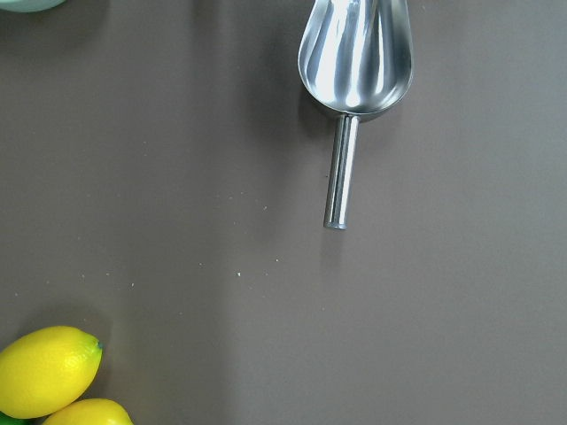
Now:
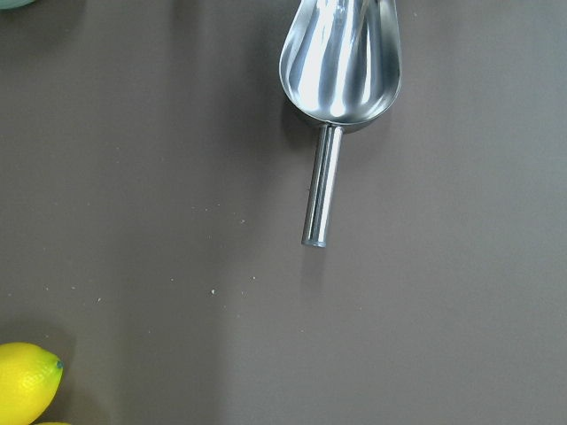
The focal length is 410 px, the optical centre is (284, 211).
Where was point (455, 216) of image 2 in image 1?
[465, 198]
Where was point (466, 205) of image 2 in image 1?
[475, 188]
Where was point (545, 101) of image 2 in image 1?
[548, 87]
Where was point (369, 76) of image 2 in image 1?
[382, 67]
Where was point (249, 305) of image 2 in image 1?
[273, 286]
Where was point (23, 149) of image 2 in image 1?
[55, 144]
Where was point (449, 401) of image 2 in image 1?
[462, 371]
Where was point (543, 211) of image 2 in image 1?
[548, 191]
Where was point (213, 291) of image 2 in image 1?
[238, 274]
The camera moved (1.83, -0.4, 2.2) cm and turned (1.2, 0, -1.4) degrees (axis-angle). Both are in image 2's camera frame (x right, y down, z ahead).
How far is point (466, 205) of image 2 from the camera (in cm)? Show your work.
In image 1: (475, 188)
Lens distortion: small
Corrected for the turn = (475, 188) rotated by (-1.2, 0, 1.4) degrees = (475, 201)
Disparity in x = 475 - 466 = 9 px, too small to triangulate
Depth by eye ≈ 36.5 cm
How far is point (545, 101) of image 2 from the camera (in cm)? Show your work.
In image 1: (548, 87)
Lens distortion: small
Corrected for the turn = (548, 87) rotated by (-1.2, 0, 1.4) degrees = (549, 103)
Disparity in x = 549 - 545 = 4 px, too small to triangulate
Depth by eye ≈ 37.1 cm
